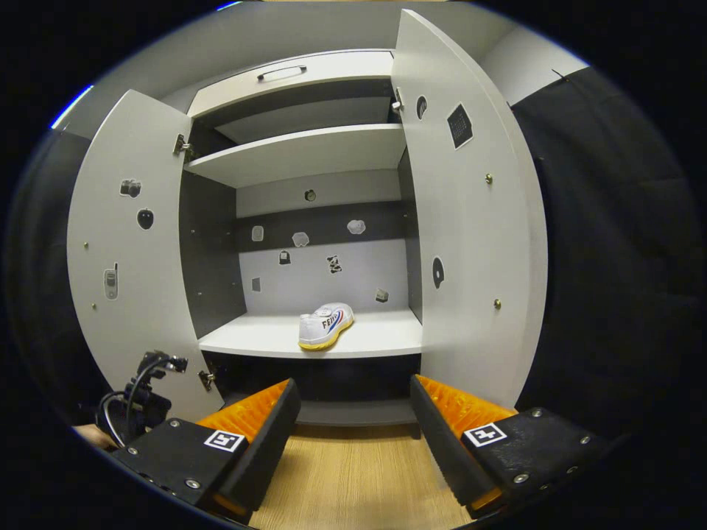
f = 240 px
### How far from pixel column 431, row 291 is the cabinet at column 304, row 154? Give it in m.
The distance from the cabinet at column 304, row 154 to pixel column 431, row 291 is 0.442 metres.

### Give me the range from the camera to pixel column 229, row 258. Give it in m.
Measured from the camera, pixel column 229, row 258 is 0.626 metres away.

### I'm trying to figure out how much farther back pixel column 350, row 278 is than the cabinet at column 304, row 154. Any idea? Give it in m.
The depth of pixel column 350, row 278 exceeds that of the cabinet at column 304, row 154 by 0.200 metres.

